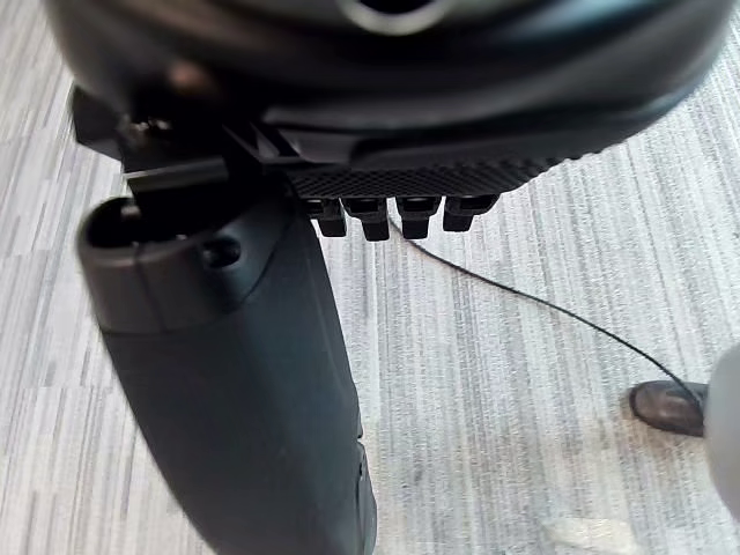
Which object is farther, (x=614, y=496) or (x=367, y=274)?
(x=367, y=274)

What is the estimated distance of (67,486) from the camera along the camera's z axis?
0.727m

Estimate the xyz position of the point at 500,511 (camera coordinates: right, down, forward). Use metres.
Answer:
(0.173, 0.322, 0.497)

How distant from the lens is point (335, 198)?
0.089m

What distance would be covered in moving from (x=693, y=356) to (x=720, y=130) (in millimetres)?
371

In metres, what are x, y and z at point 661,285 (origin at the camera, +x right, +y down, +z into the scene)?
(0.419, 0.001, 0.516)

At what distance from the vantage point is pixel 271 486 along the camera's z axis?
0.066 metres

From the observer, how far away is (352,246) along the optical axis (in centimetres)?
68.1

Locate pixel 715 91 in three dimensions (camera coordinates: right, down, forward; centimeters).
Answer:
(56.0, -32.1, 56.6)

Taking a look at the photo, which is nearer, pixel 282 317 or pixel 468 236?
pixel 282 317

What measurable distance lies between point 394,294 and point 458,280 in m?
0.114

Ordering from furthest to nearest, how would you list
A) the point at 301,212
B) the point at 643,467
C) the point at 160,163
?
the point at 643,467, the point at 301,212, the point at 160,163

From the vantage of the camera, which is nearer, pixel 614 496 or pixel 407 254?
pixel 614 496

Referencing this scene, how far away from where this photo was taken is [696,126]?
0.560 metres

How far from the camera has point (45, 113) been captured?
3.925 ft

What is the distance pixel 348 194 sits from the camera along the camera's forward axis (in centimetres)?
8.2

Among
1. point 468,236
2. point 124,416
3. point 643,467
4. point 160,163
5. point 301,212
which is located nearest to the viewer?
point 160,163

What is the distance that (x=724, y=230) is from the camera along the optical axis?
20.12 inches

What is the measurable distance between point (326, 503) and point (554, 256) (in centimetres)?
58.5

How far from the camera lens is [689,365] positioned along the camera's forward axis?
48.1 centimetres

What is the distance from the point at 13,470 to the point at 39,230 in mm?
644

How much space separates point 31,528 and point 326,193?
113.1cm

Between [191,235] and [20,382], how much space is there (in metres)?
1.217
